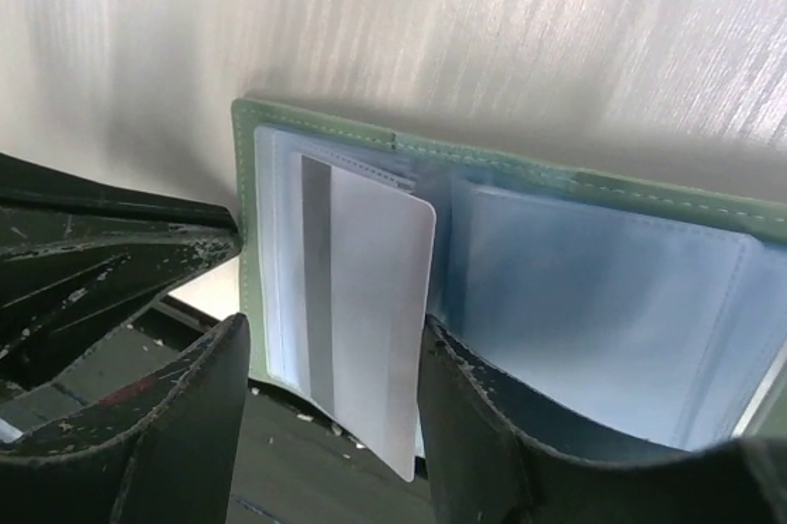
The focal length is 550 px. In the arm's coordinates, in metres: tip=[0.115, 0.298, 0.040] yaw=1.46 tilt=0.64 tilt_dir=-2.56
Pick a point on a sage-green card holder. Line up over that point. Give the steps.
Sage-green card holder: pixel (634, 299)
Spot straight below the gripper: (336, 320)
Offset right in the picture ~ 0.070 m
Offset up in the picture ~ 0.022 m
Picture right, in the arm's axes = (cos(yaw), sin(yaw)) = (cos(1.46), sin(1.46)) = (0.111, 0.994)
Picture up, in the arm's axes = (-sin(yaw), cos(yaw)) = (-0.994, 0.111)
Move = offset right * picture right + offset up * picture up = 0.070 * (0.111, 0.994) + 0.022 * (-0.994, 0.111) = (-0.014, 0.072) m
Goal = tip + move = (0.115, 0.298) + (-0.014, 0.072) = (0.101, 0.370) m
Length of the move = sqrt((-0.014)**2 + 0.072**2) = 0.073 m
Lined up already (within 0.02 m)? 0.073 >= 0.02, so no
